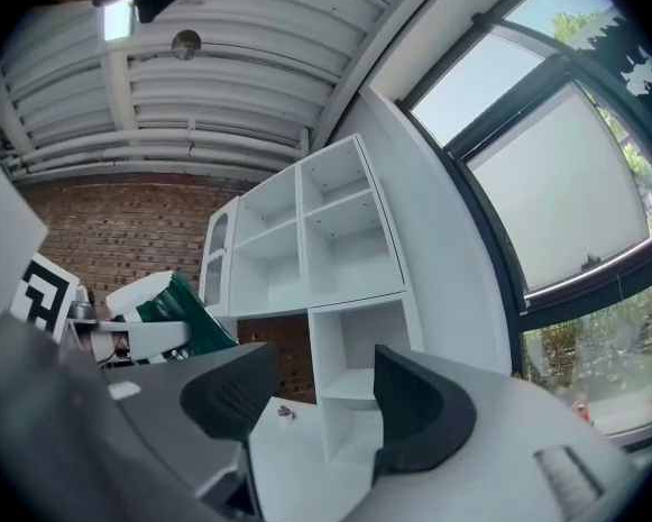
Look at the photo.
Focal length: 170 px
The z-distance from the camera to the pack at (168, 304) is 14.1 cm.
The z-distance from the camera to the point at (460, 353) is 40.1 cm.
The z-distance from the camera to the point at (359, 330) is 61.8 cm.
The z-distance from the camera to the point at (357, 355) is 59.7 cm.
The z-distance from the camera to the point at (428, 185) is 54.8 cm.
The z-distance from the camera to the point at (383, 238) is 68.2 cm.
